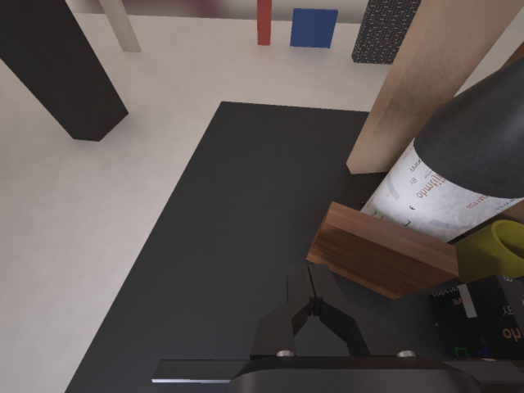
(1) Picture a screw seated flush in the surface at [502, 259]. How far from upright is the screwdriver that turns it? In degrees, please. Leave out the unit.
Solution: 90
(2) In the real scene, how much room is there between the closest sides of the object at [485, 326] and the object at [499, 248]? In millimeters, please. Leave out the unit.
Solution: 28
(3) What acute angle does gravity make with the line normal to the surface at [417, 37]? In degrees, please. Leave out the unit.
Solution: 89
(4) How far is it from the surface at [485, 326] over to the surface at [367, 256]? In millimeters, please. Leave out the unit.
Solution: 78
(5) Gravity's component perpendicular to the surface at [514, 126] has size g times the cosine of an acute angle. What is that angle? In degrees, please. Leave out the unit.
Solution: 63
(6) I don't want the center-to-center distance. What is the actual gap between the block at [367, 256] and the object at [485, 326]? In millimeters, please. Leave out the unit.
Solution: 28
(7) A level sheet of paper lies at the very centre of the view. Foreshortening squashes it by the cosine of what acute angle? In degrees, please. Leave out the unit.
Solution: 38
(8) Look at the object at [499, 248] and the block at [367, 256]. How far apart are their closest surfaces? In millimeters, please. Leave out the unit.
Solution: 55
